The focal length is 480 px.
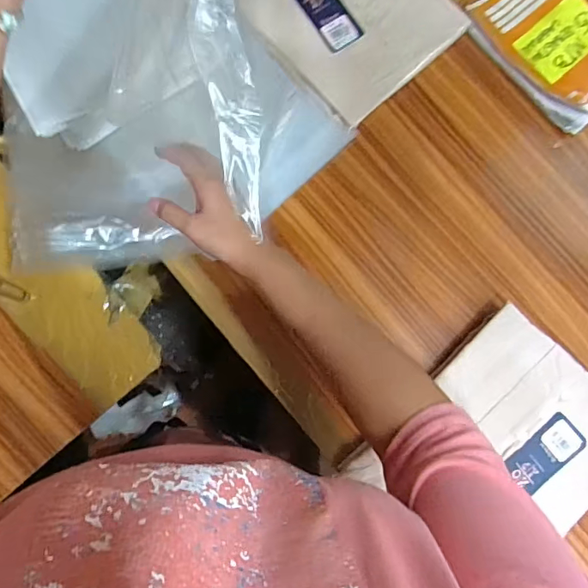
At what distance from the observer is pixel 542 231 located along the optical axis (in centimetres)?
59.0

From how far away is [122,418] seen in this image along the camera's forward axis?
1.290 meters

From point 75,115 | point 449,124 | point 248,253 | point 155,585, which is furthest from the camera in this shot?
point 449,124

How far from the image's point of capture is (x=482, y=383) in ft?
1.697

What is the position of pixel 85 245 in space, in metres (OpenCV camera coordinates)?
(-0.227, -0.053, 0.528)

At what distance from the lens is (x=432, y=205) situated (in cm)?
58.3

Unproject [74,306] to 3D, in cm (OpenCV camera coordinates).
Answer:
(-23.9, 1.4, 52.6)

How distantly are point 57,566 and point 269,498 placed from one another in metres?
0.116

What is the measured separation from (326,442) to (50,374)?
0.304 metres

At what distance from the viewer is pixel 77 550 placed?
201 millimetres

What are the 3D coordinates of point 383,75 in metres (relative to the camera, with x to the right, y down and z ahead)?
(0.106, -0.258, 0.586)

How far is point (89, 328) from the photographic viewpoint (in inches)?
20.61

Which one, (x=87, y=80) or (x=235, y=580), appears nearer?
(x=235, y=580)

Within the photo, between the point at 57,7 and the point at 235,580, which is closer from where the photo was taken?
the point at 235,580

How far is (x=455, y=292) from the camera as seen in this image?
22.31 inches

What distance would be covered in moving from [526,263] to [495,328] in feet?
0.372

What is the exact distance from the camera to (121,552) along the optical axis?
0.644 feet

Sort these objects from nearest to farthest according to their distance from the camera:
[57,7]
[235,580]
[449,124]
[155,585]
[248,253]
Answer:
[155,585]
[235,580]
[248,253]
[57,7]
[449,124]

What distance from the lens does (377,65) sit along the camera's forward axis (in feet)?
1.925

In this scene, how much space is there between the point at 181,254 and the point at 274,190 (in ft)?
0.421

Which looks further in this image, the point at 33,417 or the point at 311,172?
the point at 311,172

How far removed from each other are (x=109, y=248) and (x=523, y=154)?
50.4cm

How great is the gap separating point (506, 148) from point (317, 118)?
238 millimetres
